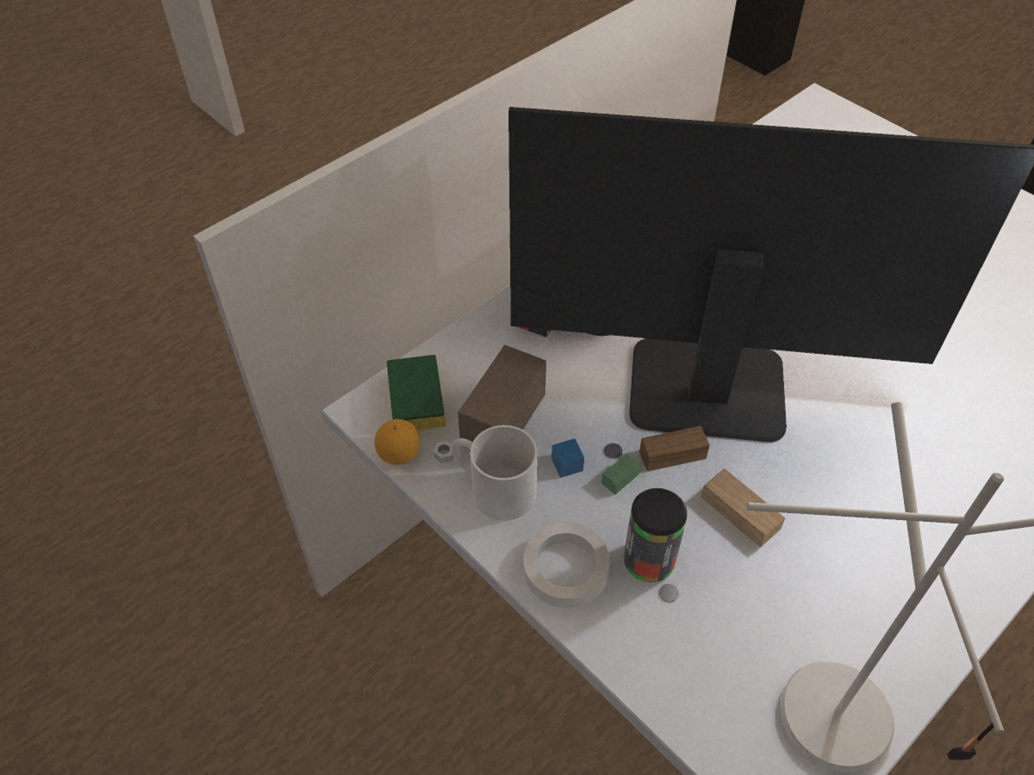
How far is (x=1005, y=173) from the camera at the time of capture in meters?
1.074

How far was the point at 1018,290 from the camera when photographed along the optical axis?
155.2cm

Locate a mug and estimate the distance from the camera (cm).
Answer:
[501,461], 132.5 cm

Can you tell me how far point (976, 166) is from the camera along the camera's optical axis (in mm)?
1072

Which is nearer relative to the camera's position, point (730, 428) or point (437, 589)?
point (730, 428)

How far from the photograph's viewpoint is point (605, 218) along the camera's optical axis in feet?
3.917

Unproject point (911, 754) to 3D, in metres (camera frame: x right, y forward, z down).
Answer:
(0.791, 1.965, 0.738)

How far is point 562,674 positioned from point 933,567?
4.375 ft

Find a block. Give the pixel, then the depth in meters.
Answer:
[620, 474], 1.305 meters

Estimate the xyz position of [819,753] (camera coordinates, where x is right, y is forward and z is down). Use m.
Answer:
(0.334, 1.083, 0.405)

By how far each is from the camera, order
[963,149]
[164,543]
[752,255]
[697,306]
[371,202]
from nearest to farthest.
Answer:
[963,149] → [752,255] → [697,306] → [371,202] → [164,543]

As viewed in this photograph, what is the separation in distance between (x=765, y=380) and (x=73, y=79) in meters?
2.994

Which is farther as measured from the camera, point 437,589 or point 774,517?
point 437,589

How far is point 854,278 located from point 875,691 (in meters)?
0.494

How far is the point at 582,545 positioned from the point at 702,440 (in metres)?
0.224

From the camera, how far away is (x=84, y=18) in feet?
12.148

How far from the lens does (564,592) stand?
3.923 feet

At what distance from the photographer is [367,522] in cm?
213.5

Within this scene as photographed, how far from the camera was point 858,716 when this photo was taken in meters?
1.109
